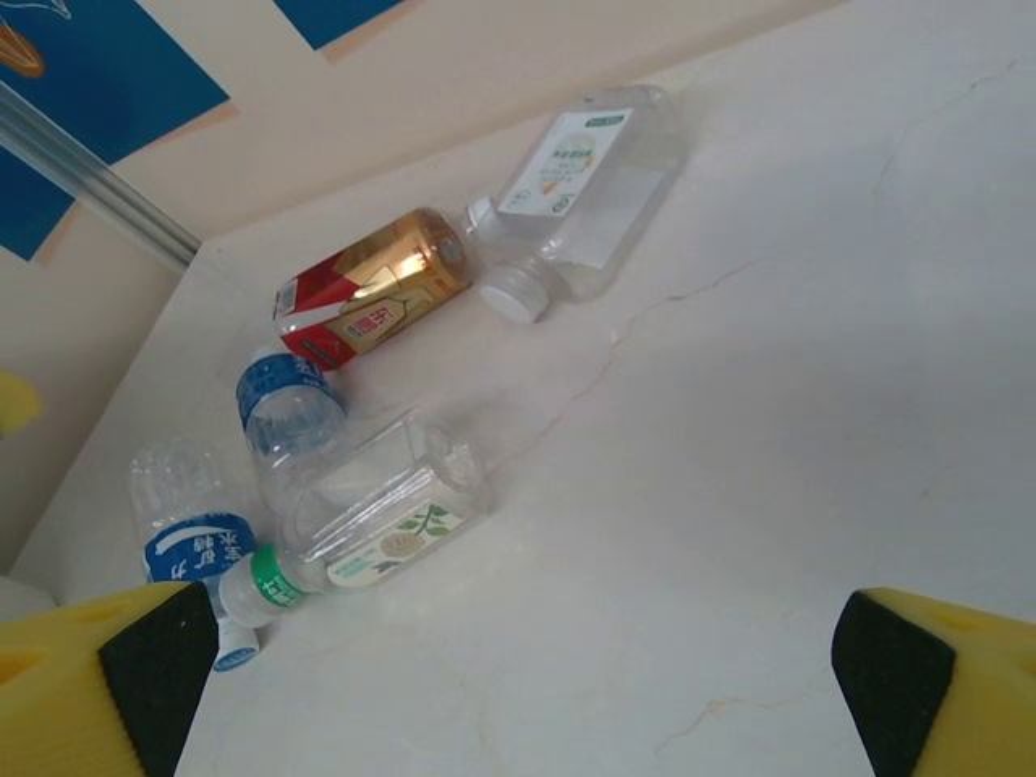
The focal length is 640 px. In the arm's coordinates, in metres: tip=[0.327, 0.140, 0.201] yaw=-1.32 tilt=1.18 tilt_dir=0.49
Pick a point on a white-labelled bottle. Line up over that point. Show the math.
White-labelled bottle: at (588, 190)
Spot straight below the gripper: (784, 761)
Error right in the picture ≈ -0.034 m
Error up in the picture ≈ 0.290 m
Picture right, in the arm's axes = (cos(yaw), sin(yaw)) = (cos(-1.32), sin(-1.32)) = (0.248, -0.969)
Picture up, in the arm's axes = (-sin(yaw), cos(yaw)) = (0.969, 0.248)
Move = error right · picture right + error up · picture up = -0.034 · (0.248, -0.969) + 0.290 · (0.969, 0.248) = (0.273, 0.105) m
Goal = tip + move = (0.327, 0.140) + (0.273, 0.105) = (0.600, 0.245) m
Length of the move = √(0.273² + 0.105²) = 0.292 m
Lined up before moving (within 0.02 m)? 0.292 ≥ 0.02, so no
